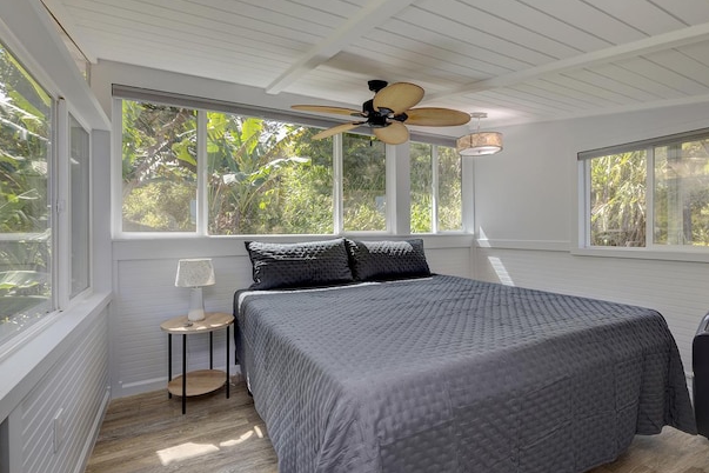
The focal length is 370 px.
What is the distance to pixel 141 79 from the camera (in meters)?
2.64

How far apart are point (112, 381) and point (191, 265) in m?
1.01

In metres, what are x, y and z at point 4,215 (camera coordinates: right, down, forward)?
(-1.23, -0.07, 1.27)

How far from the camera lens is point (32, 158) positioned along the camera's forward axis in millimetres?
1516

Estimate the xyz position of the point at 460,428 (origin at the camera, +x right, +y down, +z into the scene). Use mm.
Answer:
(344, 627, 1212)

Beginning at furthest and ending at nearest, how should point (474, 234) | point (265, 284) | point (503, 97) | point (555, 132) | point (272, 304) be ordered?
point (474, 234) > point (555, 132) > point (503, 97) > point (265, 284) > point (272, 304)

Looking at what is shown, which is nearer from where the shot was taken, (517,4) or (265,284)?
(517,4)

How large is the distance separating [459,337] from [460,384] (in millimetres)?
345

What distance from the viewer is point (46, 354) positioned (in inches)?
48.5

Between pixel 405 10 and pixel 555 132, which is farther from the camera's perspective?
pixel 555 132

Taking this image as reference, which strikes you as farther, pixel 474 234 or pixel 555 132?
pixel 474 234

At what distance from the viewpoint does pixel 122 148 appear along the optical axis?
2.68 metres

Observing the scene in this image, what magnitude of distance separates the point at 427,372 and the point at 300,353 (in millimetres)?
498

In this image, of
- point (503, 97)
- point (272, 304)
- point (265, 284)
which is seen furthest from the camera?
point (503, 97)

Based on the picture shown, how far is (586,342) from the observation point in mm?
1637

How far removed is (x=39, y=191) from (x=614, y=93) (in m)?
3.75

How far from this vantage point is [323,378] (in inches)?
48.3

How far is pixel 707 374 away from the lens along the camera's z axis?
6.39ft

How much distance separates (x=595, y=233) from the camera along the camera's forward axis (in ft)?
11.9

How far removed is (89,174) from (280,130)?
1519 mm

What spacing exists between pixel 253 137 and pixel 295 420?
2.46 m

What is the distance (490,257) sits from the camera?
14.5 feet

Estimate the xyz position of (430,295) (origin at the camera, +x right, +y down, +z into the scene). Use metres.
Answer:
(0.51, 0.39, 2.46)
